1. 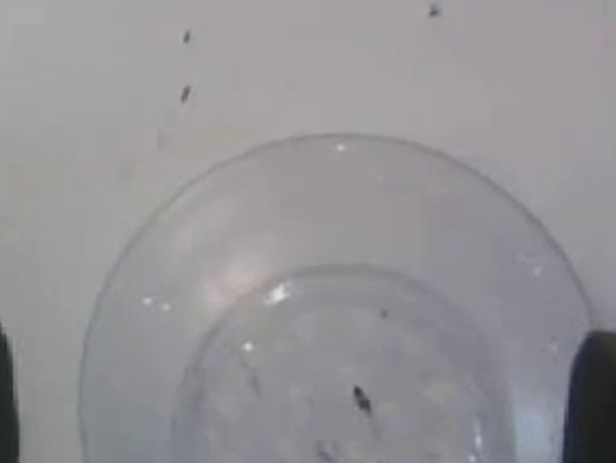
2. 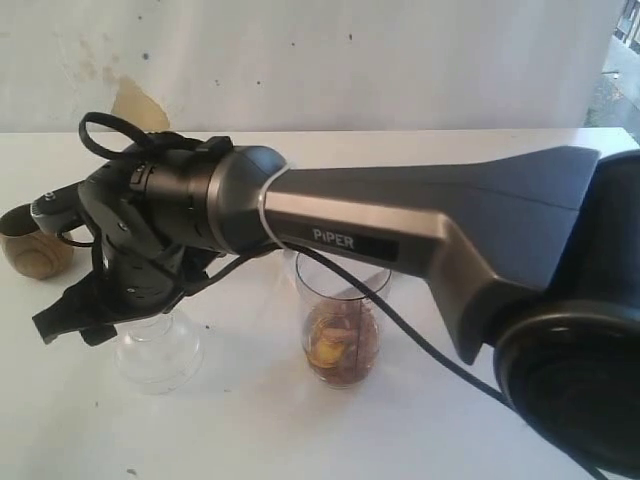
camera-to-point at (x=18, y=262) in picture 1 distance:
19.4 cm
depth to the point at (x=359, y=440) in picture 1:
19.0 cm
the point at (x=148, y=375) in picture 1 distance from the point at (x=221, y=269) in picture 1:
2.3 cm
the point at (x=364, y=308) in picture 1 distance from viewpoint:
19.1 cm
